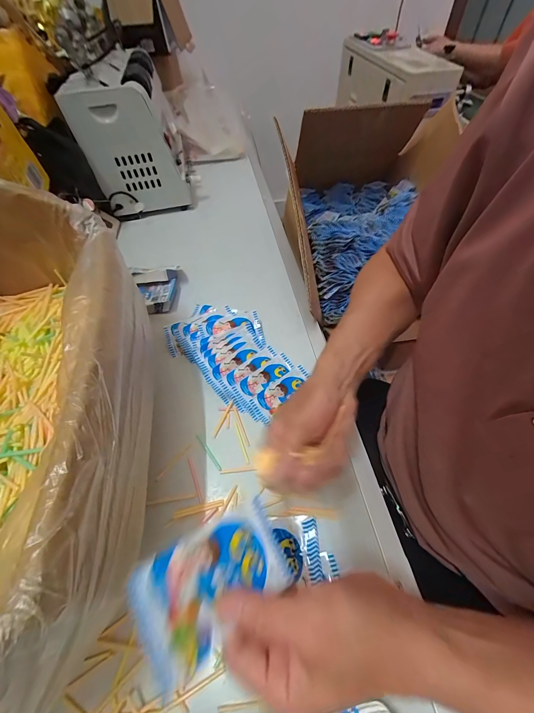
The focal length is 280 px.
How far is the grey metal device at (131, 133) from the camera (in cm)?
68.9
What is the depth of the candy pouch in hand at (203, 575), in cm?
20.0
